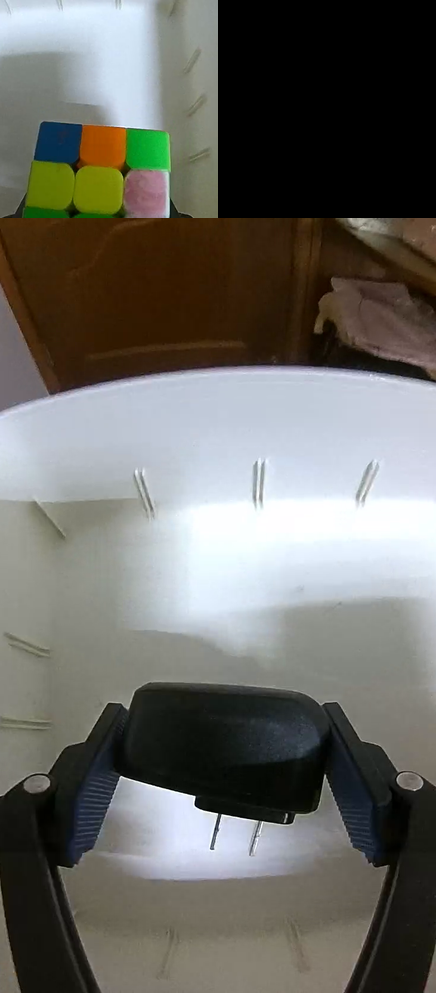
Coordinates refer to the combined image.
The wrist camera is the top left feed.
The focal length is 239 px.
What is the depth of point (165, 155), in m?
0.087
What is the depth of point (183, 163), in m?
0.162
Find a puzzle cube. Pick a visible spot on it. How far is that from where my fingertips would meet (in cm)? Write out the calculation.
Where the fingertips would meet: at (99, 197), depth: about 12.9 cm
Puzzle cube: at (97, 193), depth: about 8.1 cm
Forward = object depth - fingertip depth = 8.1 - 12.9 = -4.8 cm
Right of the fingertips: about -0.1 cm
Down from the fingertips: about -1.5 cm
Total distance = sqrt(forward^2 + right^2 + down^2) = sqrt((-4.8)^2 + (-0.1)^2 + (-1.5)^2) = 5.0 cm
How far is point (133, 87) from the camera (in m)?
0.187
